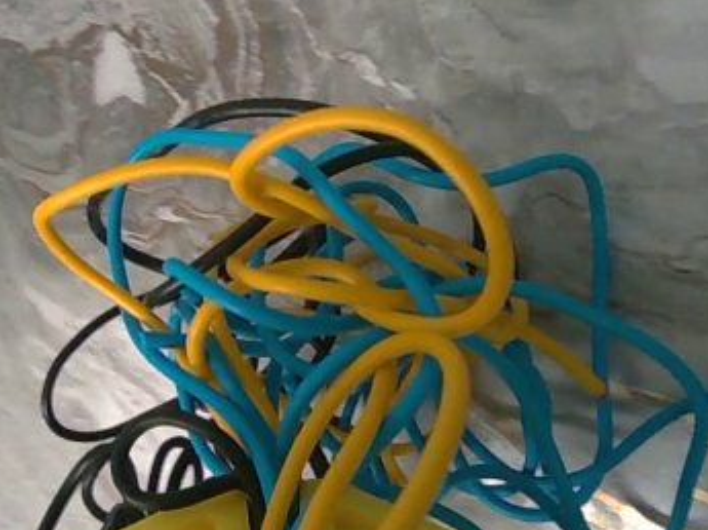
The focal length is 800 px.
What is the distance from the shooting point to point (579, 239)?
115mm

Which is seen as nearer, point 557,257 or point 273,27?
point 557,257

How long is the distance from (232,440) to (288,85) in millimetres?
76

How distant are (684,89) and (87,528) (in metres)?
0.200

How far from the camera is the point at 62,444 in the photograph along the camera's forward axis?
9.15 inches

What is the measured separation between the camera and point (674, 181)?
0.346 feet

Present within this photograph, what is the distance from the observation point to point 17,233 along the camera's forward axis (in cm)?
23.1

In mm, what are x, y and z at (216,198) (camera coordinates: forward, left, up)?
(166, 29, 14)

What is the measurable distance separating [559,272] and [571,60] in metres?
0.030

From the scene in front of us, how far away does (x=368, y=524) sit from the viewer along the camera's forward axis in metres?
0.082

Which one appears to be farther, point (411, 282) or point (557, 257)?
point (557, 257)

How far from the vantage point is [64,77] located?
0.650 feet

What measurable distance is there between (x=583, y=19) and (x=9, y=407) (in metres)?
0.220

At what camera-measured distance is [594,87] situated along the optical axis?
110mm

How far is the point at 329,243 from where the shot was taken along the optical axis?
0.105 meters

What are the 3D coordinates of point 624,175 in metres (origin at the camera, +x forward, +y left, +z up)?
(0.109, -0.035, 0.012)

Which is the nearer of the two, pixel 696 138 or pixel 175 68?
pixel 696 138

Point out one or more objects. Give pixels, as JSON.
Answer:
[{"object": "cables", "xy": [323, 288]}]
